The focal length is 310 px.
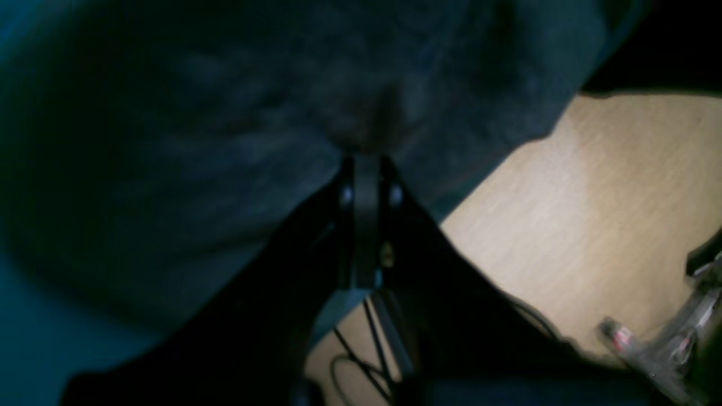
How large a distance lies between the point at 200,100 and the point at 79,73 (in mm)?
35

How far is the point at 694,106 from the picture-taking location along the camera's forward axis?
1011mm

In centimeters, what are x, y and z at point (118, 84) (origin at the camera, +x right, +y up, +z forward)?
(-7.8, 3.8, 9.5)

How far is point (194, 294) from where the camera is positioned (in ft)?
0.401

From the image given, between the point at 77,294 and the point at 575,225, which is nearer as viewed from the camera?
the point at 77,294

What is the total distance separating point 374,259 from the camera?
9.5cm

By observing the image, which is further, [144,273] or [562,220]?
[562,220]

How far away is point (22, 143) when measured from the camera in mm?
95

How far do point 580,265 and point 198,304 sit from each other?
1.337 meters

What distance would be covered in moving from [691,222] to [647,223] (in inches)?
8.92

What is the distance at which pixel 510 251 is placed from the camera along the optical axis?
1058mm

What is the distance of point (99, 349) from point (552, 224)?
1.193m

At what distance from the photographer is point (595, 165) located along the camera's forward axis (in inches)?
39.86

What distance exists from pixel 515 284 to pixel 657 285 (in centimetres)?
67.3

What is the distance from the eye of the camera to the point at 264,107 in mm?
106

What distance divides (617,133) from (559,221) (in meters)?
0.334

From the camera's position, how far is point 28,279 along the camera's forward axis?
109mm

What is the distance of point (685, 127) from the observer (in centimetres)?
103.3

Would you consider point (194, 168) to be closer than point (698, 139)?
Yes

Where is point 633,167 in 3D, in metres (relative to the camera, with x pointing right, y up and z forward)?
(0.919, 0.132, 1.044)

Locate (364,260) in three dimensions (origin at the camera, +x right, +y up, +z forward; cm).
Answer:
(-0.1, -1.7, 9.6)
